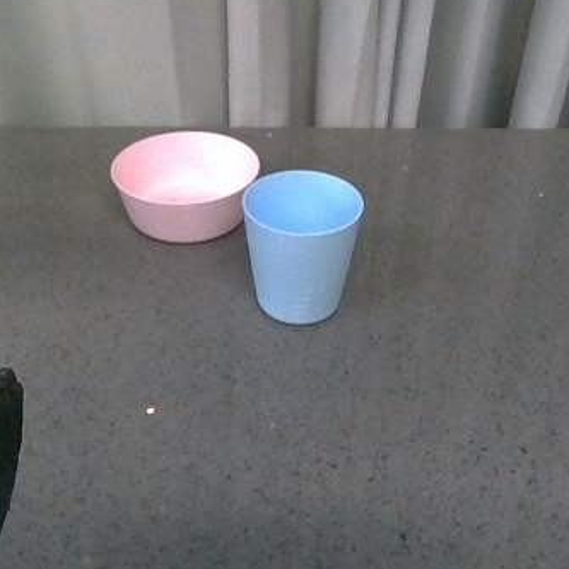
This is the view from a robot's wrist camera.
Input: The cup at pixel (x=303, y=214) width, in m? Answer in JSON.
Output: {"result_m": 0.065}
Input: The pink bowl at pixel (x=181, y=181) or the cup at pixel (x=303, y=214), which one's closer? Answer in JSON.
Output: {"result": "cup"}
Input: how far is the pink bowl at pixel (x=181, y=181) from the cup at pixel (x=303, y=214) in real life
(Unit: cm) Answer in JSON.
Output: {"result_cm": 16.7}
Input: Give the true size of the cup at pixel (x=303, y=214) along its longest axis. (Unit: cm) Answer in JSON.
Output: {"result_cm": 10.4}
